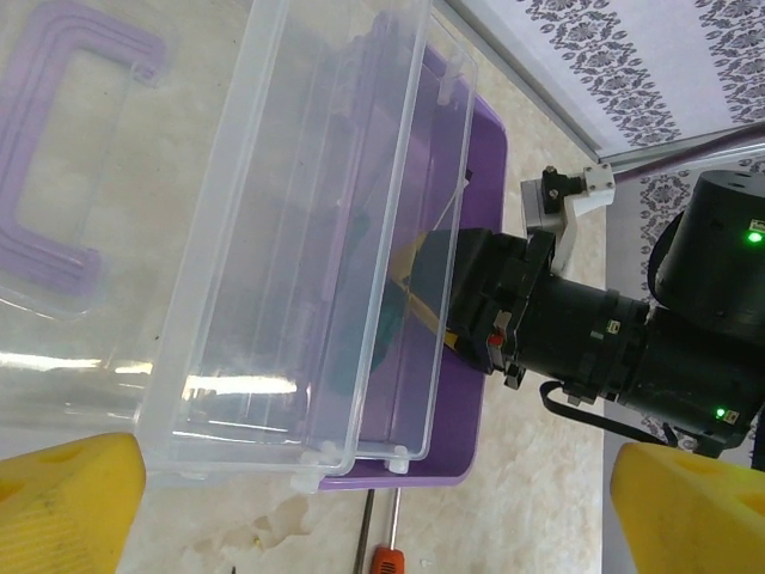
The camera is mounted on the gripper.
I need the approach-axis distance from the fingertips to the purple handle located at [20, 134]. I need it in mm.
137 mm.
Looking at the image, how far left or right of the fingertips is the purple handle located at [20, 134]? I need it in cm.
15.3 cm to the left.
